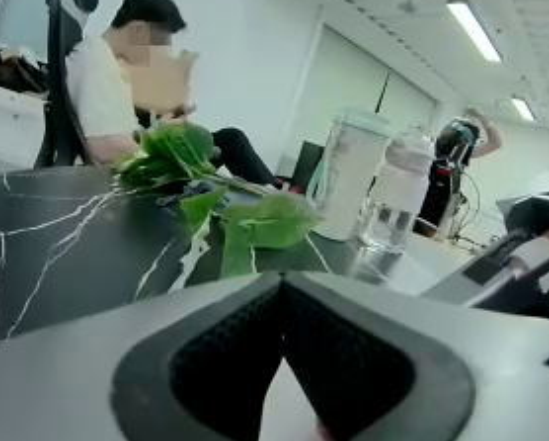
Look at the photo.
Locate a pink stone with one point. I can't find the pink stone in this picture.
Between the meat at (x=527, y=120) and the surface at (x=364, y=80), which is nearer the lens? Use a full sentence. I'd need a view that shows the meat, and this one doesn't.
